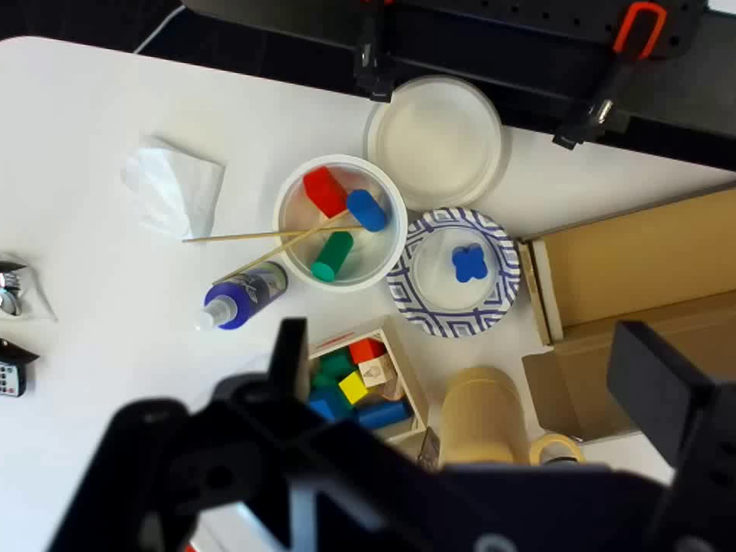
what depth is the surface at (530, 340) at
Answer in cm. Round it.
65 cm
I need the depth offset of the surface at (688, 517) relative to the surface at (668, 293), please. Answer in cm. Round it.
-54 cm
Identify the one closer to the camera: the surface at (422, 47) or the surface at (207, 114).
The surface at (422, 47)
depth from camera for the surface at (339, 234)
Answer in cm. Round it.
64 cm
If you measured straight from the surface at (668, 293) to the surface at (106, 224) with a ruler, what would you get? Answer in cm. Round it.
67 cm
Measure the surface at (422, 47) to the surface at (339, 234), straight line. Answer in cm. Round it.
22 cm
